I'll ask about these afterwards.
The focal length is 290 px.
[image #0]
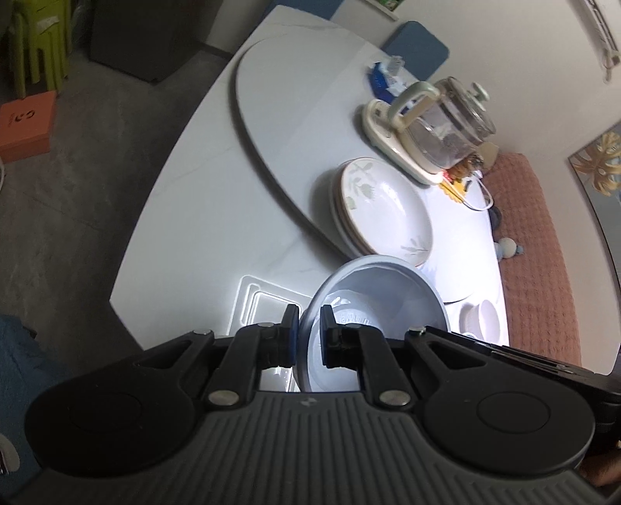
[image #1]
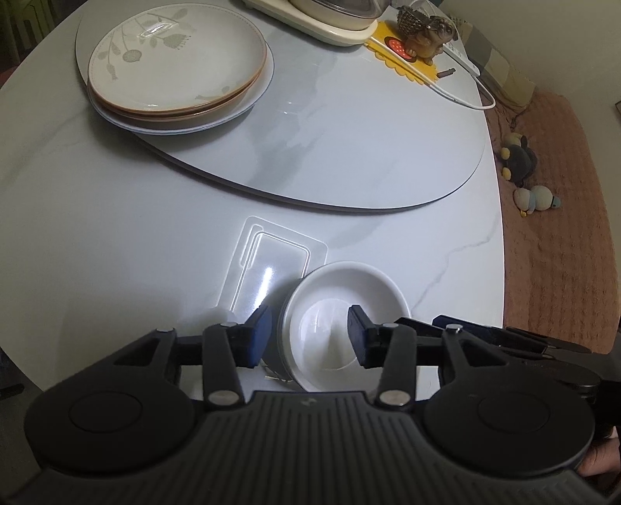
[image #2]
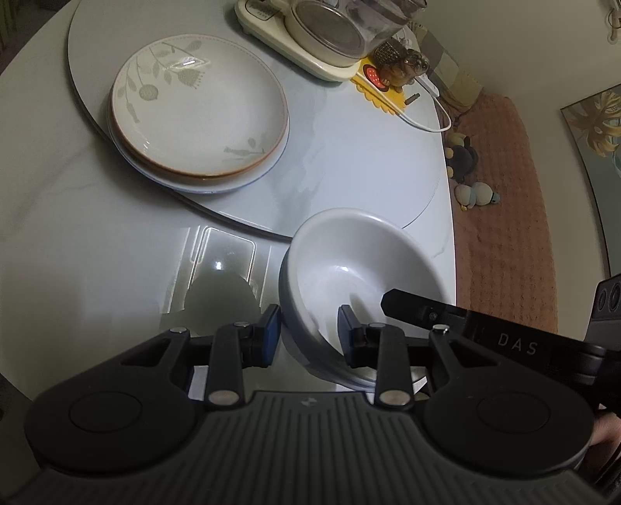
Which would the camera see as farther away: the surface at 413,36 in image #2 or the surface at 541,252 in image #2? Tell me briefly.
the surface at 541,252 in image #2
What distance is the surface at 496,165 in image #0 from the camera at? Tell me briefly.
74.7 inches, roughly.
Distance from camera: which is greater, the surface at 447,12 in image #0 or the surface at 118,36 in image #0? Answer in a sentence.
The surface at 447,12 in image #0 sits farther back.
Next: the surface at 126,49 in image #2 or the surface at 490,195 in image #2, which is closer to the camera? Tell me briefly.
The surface at 126,49 in image #2, it seems.
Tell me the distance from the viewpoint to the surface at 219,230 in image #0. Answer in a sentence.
I'd say 14.1 inches.
